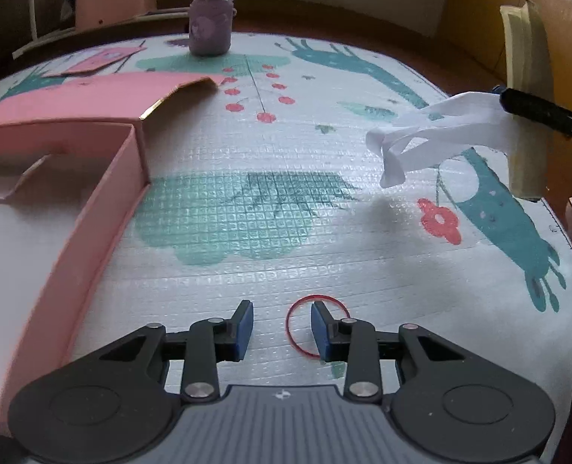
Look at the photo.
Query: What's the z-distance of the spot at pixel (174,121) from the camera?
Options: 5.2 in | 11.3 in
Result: 11.3 in
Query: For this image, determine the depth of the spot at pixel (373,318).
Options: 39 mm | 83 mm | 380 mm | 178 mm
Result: 178 mm
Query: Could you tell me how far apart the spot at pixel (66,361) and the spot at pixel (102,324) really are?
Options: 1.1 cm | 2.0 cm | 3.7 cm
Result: 3.7 cm
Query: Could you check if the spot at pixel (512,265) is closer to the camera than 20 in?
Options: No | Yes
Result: Yes
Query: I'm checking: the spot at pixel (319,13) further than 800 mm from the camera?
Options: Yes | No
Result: Yes
